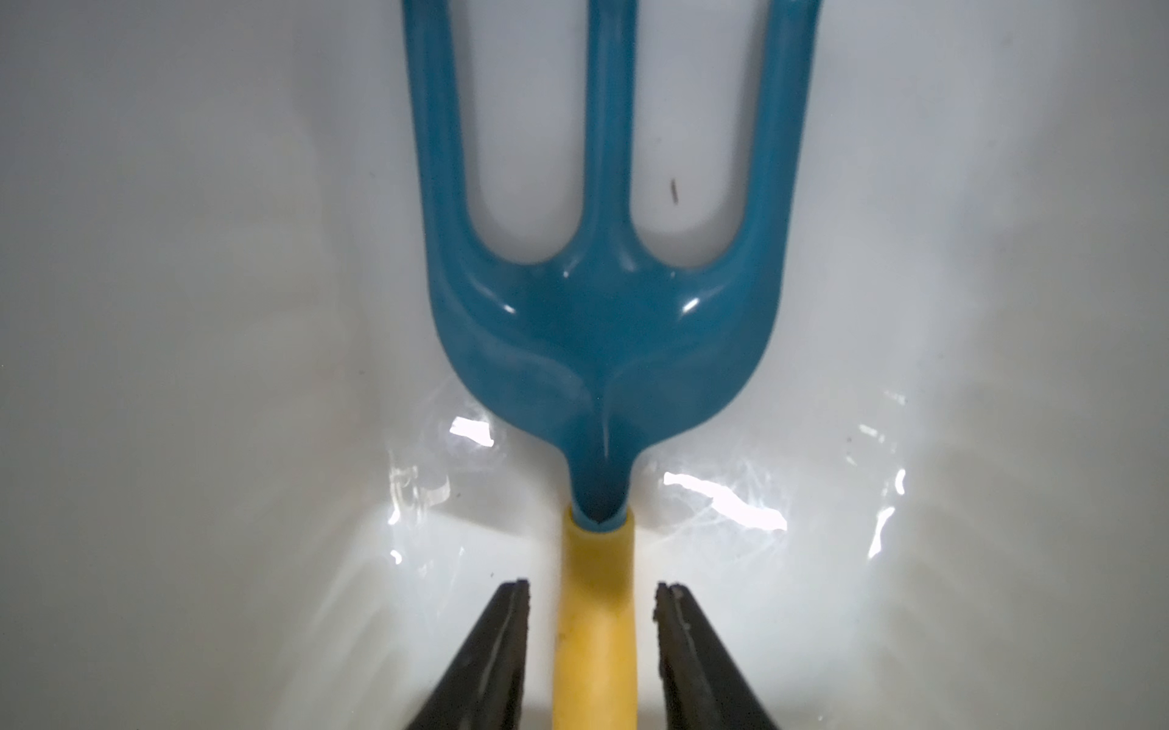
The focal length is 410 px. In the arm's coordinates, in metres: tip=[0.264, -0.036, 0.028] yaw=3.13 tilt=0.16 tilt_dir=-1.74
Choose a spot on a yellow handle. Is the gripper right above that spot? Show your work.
Yellow handle: at (594, 675)
Where the gripper would land: (588, 576)
Error right in the picture ≈ 0.001 m
Error up in the picture ≈ -0.021 m
Picture right, in the arm's axes = (cos(yaw), sin(yaw)) = (cos(3.13), sin(3.13)) = (-1.000, 0.012)
Picture up, in the arm's axes = (-sin(yaw), cos(yaw)) = (-0.012, -1.000)
Move = error right × picture right + error up × picture up = 0.001 × (-1.000, 0.012) + (-0.021) × (-0.012, -1.000) = (-0.001, 0.021) m
Target = tip + move = (0.264, -0.036) + (-0.001, 0.021) = (0.263, -0.015) m
Length of the move = √((-0.001)² + 0.021²) = 0.021 m
Lined up (within 0.02 m)? 0.021 ≥ 0.02, so no
